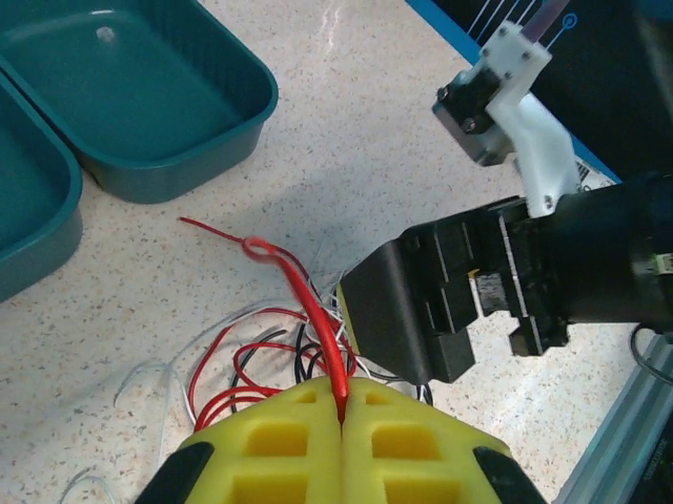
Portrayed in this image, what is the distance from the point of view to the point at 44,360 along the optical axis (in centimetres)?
25.3

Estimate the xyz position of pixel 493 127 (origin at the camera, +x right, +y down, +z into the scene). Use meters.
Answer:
(0.068, -0.054, 0.177)

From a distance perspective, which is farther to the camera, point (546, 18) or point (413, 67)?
point (413, 67)

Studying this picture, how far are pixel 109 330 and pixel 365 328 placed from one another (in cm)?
18.9

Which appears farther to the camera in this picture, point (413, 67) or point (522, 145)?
point (413, 67)

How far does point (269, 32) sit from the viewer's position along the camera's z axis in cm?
47.0

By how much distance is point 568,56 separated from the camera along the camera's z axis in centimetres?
53.2

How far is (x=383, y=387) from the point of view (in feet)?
0.277

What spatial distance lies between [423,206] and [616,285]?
271 mm

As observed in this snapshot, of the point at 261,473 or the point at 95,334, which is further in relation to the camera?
the point at 95,334

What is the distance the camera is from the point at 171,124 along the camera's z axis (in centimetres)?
36.3

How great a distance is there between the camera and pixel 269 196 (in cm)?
36.1

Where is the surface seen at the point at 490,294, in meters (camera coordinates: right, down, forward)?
(0.061, 0.017, 0.161)

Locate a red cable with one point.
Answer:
(306, 299)

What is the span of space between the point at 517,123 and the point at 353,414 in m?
0.142

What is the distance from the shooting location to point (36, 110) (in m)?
0.266

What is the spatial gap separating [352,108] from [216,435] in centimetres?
42.7

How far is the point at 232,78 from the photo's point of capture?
36.8 centimetres
